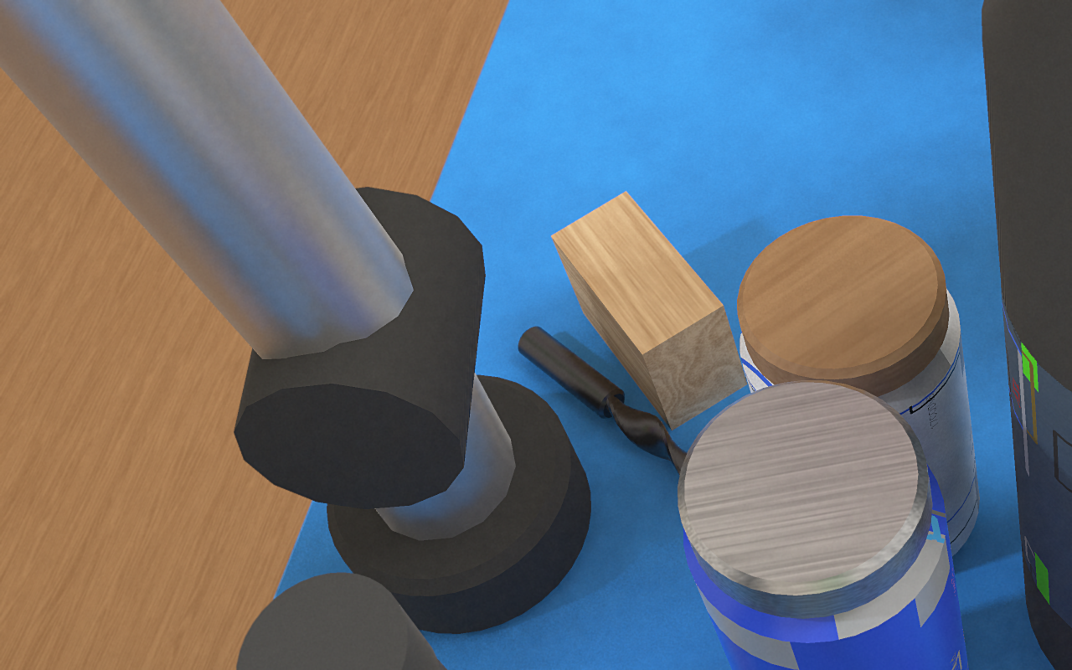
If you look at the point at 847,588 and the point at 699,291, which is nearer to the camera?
the point at 847,588

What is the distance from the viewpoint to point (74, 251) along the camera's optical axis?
6.670 feet

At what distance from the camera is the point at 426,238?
0.450 metres

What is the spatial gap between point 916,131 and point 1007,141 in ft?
1.010

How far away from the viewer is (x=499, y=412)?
522mm

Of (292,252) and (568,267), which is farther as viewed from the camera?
(568,267)

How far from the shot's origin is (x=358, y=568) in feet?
1.651

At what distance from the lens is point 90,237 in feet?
6.696

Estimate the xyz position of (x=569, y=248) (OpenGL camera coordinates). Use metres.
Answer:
(0.012, 0.030, -0.543)

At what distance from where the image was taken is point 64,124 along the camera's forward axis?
14.08 inches

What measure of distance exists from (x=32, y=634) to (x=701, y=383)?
4.353ft

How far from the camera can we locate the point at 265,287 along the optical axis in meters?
0.399

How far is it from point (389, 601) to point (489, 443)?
9.15 inches

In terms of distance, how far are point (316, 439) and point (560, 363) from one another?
0.142 meters

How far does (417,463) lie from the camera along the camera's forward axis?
17.40 inches

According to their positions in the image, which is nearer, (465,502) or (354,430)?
(354,430)

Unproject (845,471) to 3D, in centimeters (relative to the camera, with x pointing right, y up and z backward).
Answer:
(6.8, -3.0, -34.1)
